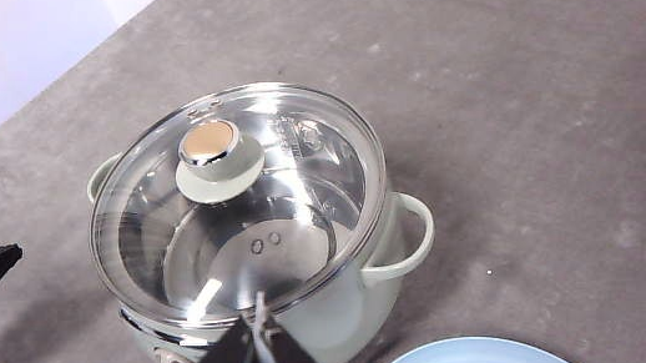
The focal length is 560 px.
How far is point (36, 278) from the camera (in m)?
0.635
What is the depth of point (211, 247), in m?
0.551
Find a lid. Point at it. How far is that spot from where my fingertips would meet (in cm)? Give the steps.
Where the fingertips would meet: at (256, 327), depth ≈ 13.4 cm
Lid: at (181, 236), depth ≈ 53.9 cm
Ahead = object depth - fingertip depth = 53.9 - 13.4 = 40.5 cm
Right of the fingertips ≈ -7.2 cm
Down from the fingertips ≈ -0.9 cm
Straight-line distance = √(ahead² + right² + down²) = √(40.5² + (-7.2)² + (-0.9)²) = 41.1 cm
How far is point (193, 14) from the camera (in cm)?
88.6
